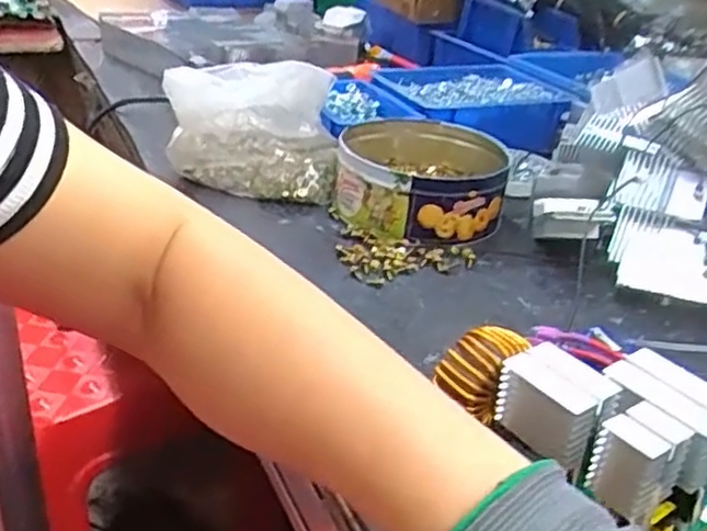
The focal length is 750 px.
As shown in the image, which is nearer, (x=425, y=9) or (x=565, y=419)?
(x=565, y=419)

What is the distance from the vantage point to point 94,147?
0.325 metres

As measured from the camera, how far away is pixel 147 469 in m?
0.903

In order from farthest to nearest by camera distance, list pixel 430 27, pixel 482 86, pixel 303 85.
pixel 430 27 > pixel 482 86 > pixel 303 85

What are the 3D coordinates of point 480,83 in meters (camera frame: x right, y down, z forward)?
(0.144, -0.205, 0.848)

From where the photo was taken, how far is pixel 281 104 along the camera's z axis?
2.147 feet

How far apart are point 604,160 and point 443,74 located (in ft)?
0.889

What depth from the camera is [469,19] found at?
102.1cm

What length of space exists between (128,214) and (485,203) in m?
0.348

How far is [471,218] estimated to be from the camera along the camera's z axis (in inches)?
23.97

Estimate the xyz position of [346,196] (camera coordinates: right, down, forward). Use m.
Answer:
(-0.006, -0.058, 0.629)

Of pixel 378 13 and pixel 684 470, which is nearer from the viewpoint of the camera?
pixel 684 470

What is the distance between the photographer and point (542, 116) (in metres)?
0.805

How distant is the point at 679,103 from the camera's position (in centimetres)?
58.9

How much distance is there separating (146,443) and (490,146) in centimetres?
53.6

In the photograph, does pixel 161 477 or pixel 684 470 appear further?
pixel 161 477

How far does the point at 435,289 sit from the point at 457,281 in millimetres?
22

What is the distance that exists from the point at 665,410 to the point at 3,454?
0.524m

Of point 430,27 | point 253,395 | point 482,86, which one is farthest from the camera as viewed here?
point 430,27

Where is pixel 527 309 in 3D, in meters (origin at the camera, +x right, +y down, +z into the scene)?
(0.127, 0.032, 0.545)

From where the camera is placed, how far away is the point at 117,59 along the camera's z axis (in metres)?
1.076

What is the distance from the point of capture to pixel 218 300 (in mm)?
307

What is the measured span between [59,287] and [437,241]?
1.139 ft
